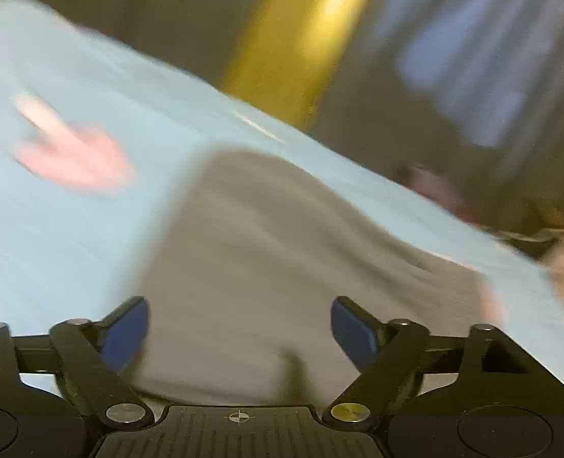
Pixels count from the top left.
> Range to point [492, 262]?
633 mm, roughly.
> I want to know how far point [474, 375] is from the camera.
It's roughly 71 mm from the lens.
> depth of point [362, 36]
Maybe 1080 mm.
> Point [393, 343] vs point [299, 24], which is nearer the lens?
It looks like point [393, 343] is nearer.
> As seen in the photo, which lies farther from the camera: point [524, 62] or point [44, 344]?
Point [524, 62] is the more distant one.
> Give an estimate of the distance between point [362, 36] and point [299, 24].
My estimate is 202 mm.
